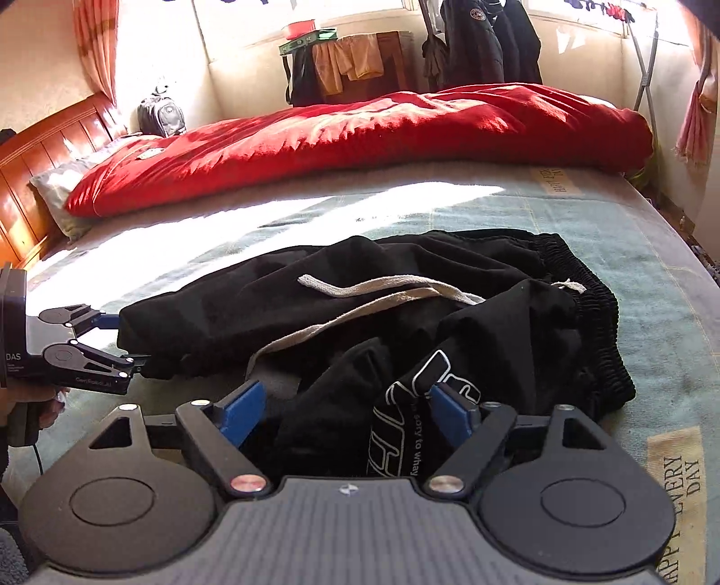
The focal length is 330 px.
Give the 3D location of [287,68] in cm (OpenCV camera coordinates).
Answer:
(-36.9, -144.1, 159.4)

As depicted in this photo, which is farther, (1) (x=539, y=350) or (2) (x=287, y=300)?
(2) (x=287, y=300)

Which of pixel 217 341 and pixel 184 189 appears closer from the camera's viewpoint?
pixel 217 341

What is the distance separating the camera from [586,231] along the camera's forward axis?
39.0cm

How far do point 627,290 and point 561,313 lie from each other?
17.0 centimetres

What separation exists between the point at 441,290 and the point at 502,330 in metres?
0.06

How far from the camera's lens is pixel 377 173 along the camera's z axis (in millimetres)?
629

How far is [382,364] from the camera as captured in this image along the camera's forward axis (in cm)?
21.2

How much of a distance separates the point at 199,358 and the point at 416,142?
0.56 m

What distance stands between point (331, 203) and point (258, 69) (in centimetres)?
224.0

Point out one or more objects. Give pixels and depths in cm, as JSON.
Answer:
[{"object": "red duvet", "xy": [360, 134], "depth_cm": 61.6}]

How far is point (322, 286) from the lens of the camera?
26.9cm

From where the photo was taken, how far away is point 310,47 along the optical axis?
137.4 centimetres

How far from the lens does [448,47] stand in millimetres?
1233

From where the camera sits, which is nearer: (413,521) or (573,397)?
(413,521)

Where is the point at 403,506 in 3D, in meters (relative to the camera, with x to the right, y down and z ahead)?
(0.010, 0.035, 0.052)

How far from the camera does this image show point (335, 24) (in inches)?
65.52

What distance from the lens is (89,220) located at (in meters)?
0.95
